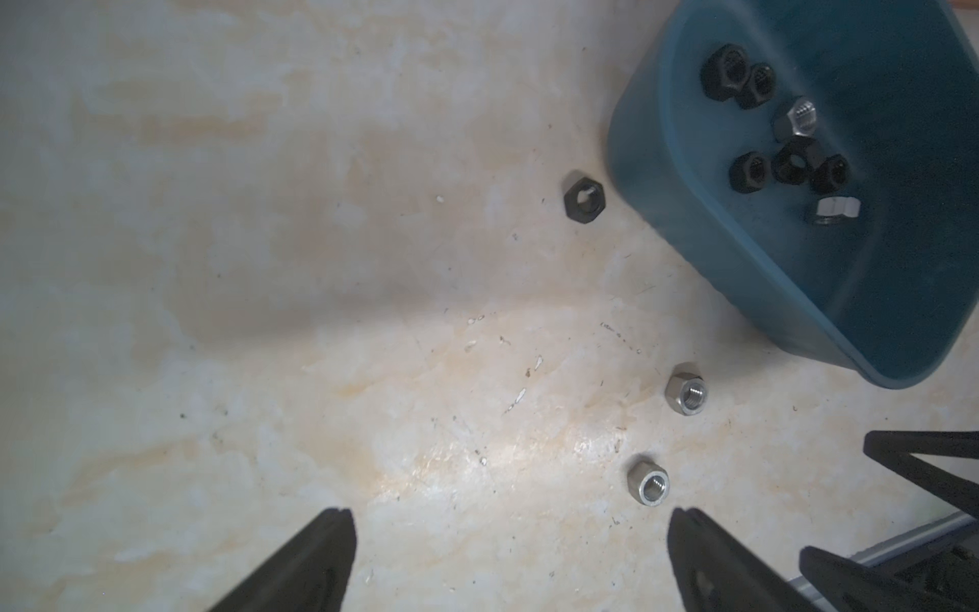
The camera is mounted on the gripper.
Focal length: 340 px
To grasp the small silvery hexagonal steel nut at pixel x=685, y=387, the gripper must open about 0.03 meters.
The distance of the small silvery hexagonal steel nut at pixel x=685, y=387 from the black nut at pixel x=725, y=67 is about 0.19 meters.
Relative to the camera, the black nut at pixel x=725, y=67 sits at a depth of 0.21 meters.
